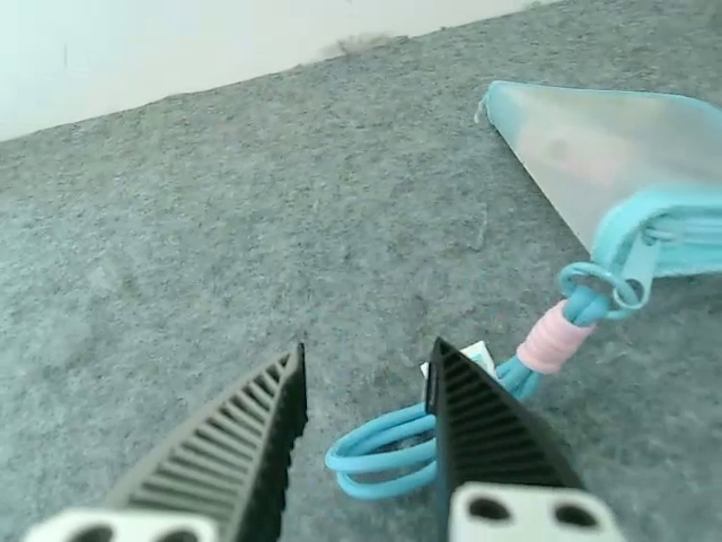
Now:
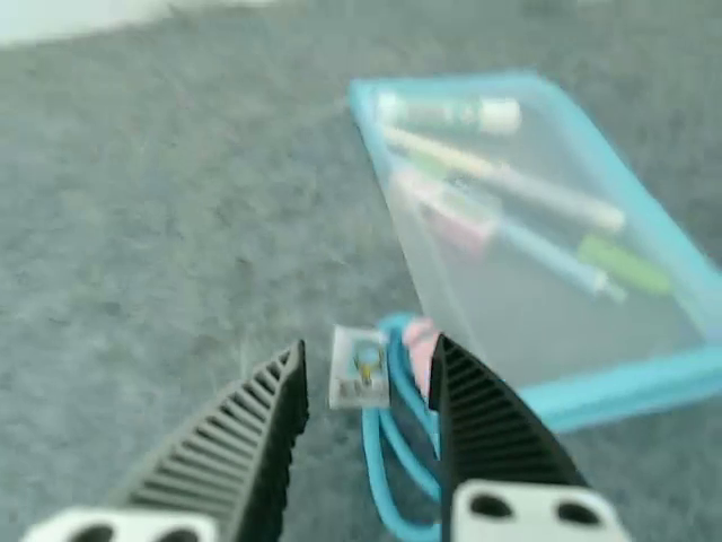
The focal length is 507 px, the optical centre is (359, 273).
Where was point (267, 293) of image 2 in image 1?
[444, 328]
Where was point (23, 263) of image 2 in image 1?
[225, 291]
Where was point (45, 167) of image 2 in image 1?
[239, 203]
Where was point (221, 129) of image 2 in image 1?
[391, 163]
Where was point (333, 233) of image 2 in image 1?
[508, 269]
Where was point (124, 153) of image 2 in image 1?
[305, 188]
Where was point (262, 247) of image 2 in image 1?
[436, 282]
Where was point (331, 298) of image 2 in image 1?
[509, 338]
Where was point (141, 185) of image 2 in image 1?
[321, 220]
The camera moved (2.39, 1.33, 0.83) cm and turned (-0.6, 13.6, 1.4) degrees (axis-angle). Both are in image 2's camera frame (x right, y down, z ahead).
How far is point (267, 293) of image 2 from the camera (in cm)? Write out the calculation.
In image 1: (444, 328)
Lens distortion: small
Without the rotation = (444, 328) rotated by (0.6, -13.6, -1.4) degrees = (324, 321)
Shift in x = 324 − 267 = 57 px
Pixels from centre = 324 − 359 = -35 px
Depth = (focal length × move right − pixels from centre × move ahead) / shift = (507 × 2.39 − (-35) × 0.83) / 57 = (1211.73 − (-29.05)) / 57 = 1240.78 / 57 = 21.8 cm
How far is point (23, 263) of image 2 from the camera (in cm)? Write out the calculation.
In image 1: (225, 291)
Lens distortion: small
Without the rotation = (225, 291) rotated by (0.6, -13.6, -1.4) degrees = (85, 292)
Shift in x = 85 − 23 = 62 px
Pixels from centre = 85 − 359 = -274 px
Depth = (focal length × move right − pixels from centre × move ahead) / shift = (507 × 2.39 − (-274) × 0.83) / 62 = (1211.73 − (-227.42)) / 62 = 1439.15 / 62 = 23.2 cm
